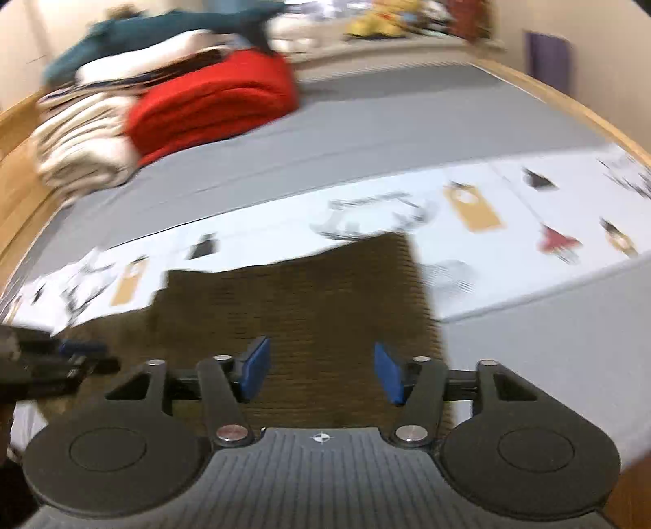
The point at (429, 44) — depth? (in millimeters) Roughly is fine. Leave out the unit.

1050

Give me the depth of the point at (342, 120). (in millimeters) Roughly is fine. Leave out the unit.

765

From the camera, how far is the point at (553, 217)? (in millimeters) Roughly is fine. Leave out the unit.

375

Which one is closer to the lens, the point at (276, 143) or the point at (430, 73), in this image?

point at (276, 143)

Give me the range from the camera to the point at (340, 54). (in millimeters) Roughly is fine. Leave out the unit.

1116

